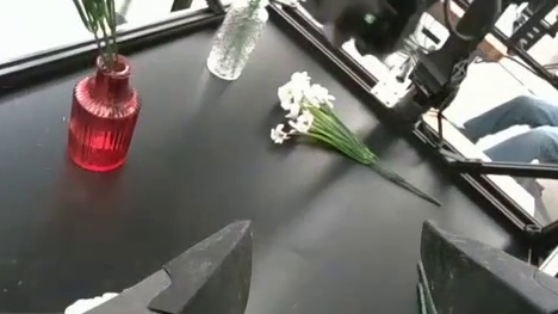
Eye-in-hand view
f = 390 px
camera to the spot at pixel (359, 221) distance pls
554 mm.
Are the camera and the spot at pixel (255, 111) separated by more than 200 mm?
Yep.
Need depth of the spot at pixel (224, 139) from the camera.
543 mm.
